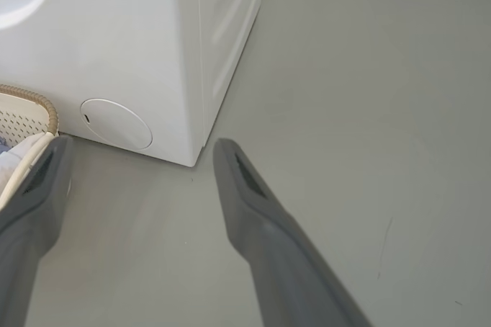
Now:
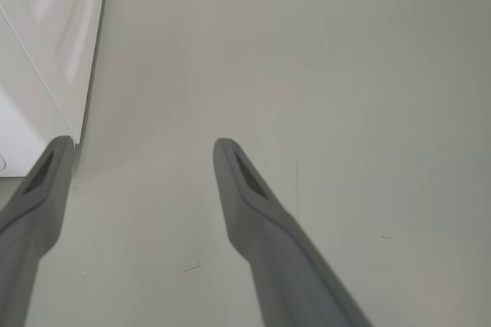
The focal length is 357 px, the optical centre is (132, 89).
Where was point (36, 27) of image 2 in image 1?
[210, 49]
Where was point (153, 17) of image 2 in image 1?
[290, 64]
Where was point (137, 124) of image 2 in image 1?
[258, 147]
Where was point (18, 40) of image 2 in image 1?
[201, 55]
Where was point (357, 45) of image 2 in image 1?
[486, 136]
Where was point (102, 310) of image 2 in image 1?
[201, 276]
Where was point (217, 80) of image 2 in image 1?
[339, 131]
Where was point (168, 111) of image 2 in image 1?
[288, 144]
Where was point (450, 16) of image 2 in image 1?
out of view
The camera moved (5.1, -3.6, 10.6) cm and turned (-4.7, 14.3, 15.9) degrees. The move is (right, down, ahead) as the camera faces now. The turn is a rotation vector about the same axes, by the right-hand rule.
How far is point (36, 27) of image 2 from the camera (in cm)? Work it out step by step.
Match in image 1: (210, 49)
Lens distortion: small
With the camera's turn undone = (210, 49) rotated by (4.7, -14.3, -15.9) degrees = (103, 13)
Disparity in x = 103 - 36 = 67 px
Pixels from centre = 103 - 132 = -29 px
Depth = (focal length * move right - pixels from centre * move ahead) / disparity = (357 * 5.1 - (-29) * 10.6) / 67 = (1820.7 - (-307.4)) / 67 = 2128.1 / 67 = 31.8 cm
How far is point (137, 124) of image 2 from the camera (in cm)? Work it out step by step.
Match in image 1: (258, 147)
Lens distortion: small
With the camera's turn undone = (258, 147) rotated by (4.7, -14.3, -15.9) degrees = (171, 93)
Disparity in x = 171 - 137 = 34 px
Pixels from centre = 171 - 132 = 39 px
Depth = (focal length * move right - pixels from centre * move ahead) / disparity = (357 * 5.1 - 39 * 10.6) / 34 = (1820.7 - 413.4) / 34 = 1407.3 / 34 = 41.4 cm
